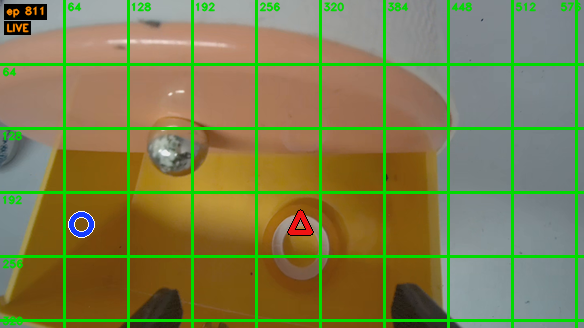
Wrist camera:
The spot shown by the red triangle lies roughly 0.104 meters from the fingertips.
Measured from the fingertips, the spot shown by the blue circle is 0.161 meters away.
